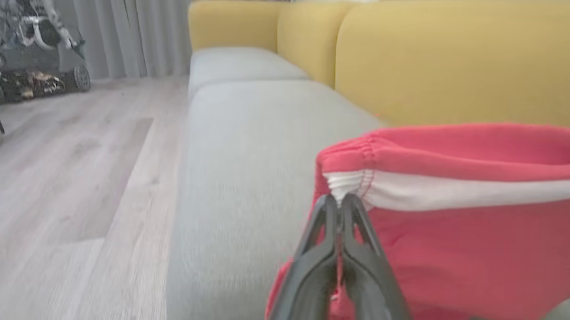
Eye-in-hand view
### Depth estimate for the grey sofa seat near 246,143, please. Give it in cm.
72.0 cm

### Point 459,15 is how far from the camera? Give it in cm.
68.3 cm

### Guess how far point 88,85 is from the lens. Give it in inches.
110.4 in

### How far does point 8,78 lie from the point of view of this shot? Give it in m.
2.470 m

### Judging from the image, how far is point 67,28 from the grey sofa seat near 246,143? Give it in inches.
105.5 in

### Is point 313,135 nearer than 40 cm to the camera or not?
no

